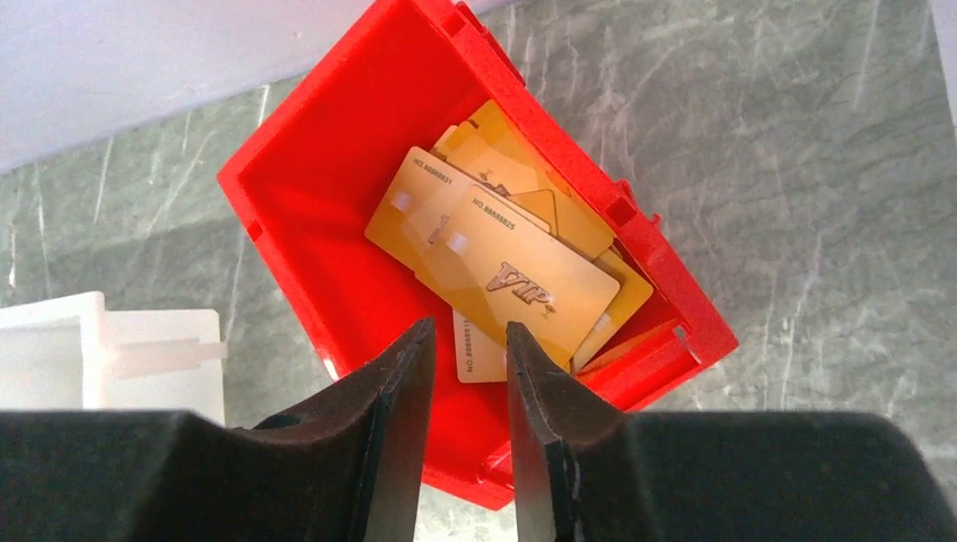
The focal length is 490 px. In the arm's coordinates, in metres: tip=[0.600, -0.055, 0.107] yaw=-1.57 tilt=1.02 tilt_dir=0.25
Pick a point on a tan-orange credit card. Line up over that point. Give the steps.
Tan-orange credit card: pixel (503, 271)
Going straight down, the gripper lands at: (548, 325)
Offset right in the image ~ -0.017 m
Offset up in the image ~ 0.025 m
Image right, in the arm's axes = (cos(yaw), sin(yaw)) = (cos(-1.57), sin(-1.57)) = (0.001, -1.000)
Image up, in the arm's axes = (-sin(yaw), cos(yaw)) = (1.000, 0.001)
Move = offset right * image right + offset up * image up = -0.017 * (0.001, -1.000) + 0.025 * (1.000, 0.001) = (0.025, 0.017) m
New position = tip + move = (0.600, -0.055) + (0.025, 0.017) = (0.625, -0.038) m
Distance to move = sqrt(0.025**2 + 0.017**2) = 0.030 m
Lined up before moving (within 0.02 m)? 0.030 >= 0.02, so no
